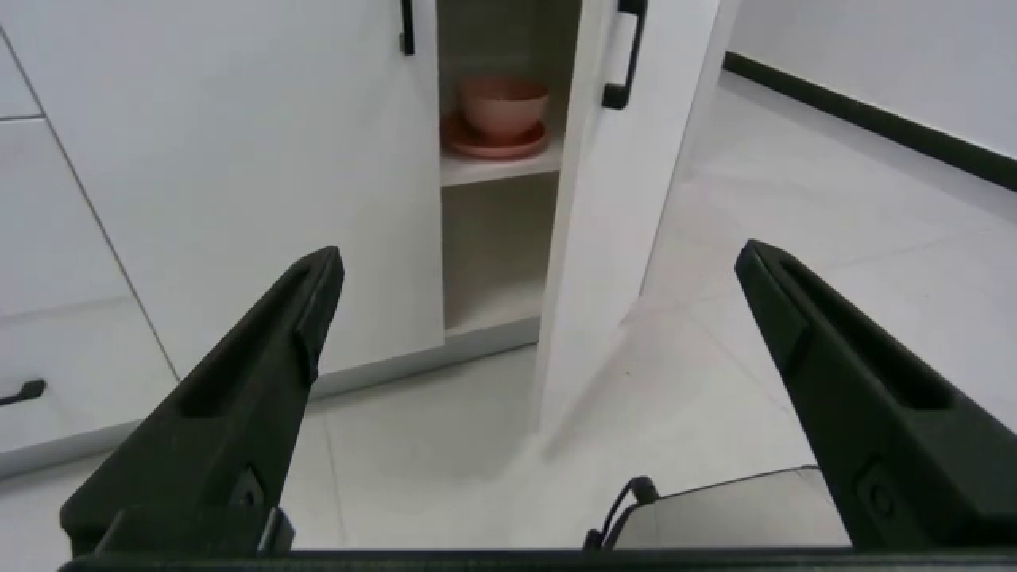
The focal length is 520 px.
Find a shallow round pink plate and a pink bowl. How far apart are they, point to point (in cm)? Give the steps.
Shallow round pink plate: pixel (464, 140), depth ≈ 76.3 cm
Pink bowl: pixel (506, 112), depth ≈ 74.6 cm
Offset in the image plane ≈ 7.1 cm
Depth offset = 76.3 − 74.6 = 1.7 cm
Distance = √(offset in the image plane² + depth offset²) = √(7.1² + 1.7²) = 7.3 cm
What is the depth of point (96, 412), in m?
0.691
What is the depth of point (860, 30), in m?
1.962
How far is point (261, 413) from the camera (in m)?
0.085
